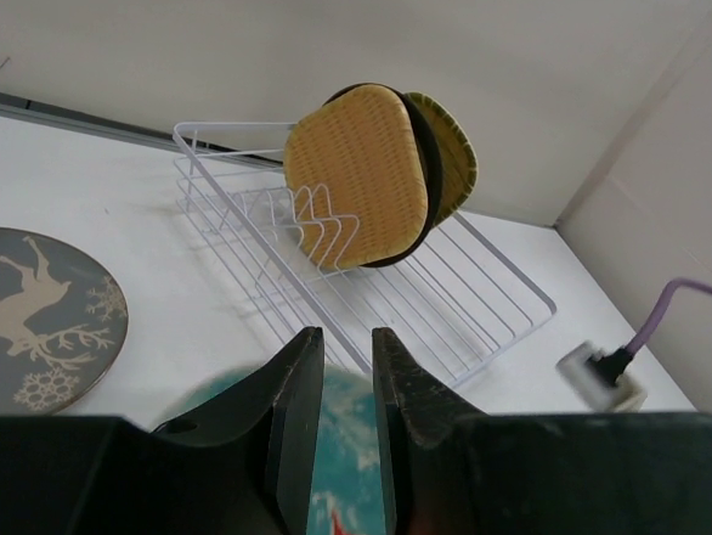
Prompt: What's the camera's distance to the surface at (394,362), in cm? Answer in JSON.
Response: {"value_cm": 10.8}

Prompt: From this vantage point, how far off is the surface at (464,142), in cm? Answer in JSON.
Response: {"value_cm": 56.4}

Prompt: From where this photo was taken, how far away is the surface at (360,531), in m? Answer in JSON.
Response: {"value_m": 0.397}

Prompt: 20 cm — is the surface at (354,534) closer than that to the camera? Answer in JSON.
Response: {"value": false}

